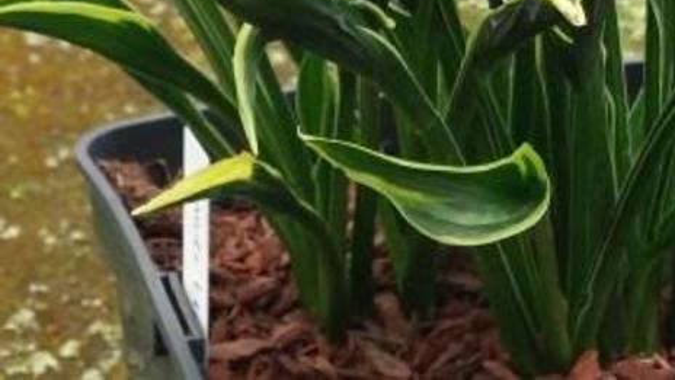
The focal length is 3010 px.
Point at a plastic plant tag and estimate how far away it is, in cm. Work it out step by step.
Pixel: (195, 236)
Endpoints: (189, 130), (202, 334)
Apparent span = √((202 - 189)² + (334 - 130)²) = 204 px
Real span ≈ 8.0 cm
Depth = focal length × real span / apparent span = 3010 × 8.0 / 204 = 118.0 cm
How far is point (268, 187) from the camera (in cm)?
111.7
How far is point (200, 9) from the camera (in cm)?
118.7
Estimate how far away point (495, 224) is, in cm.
104.9
